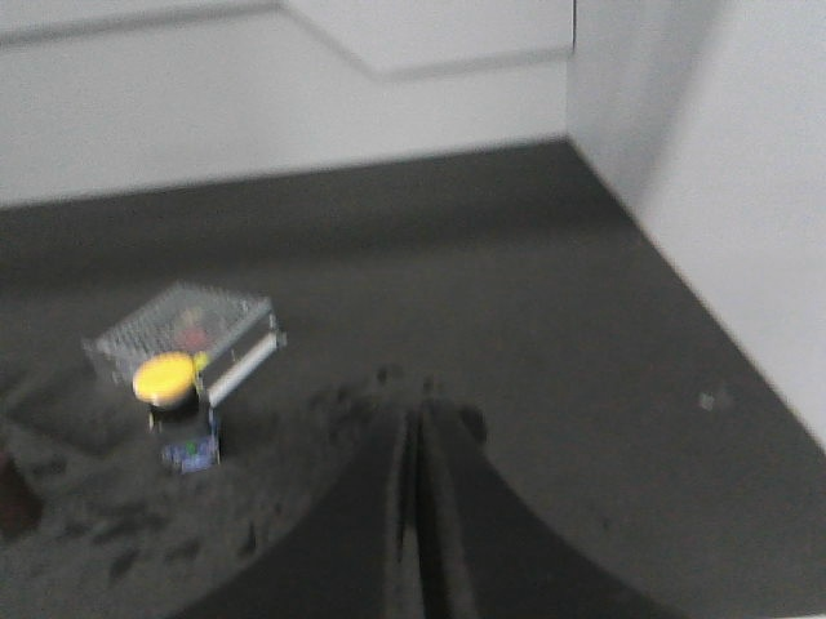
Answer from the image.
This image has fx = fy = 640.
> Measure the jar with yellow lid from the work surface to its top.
8 cm
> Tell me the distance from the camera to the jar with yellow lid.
43 cm
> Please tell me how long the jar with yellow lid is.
8 cm
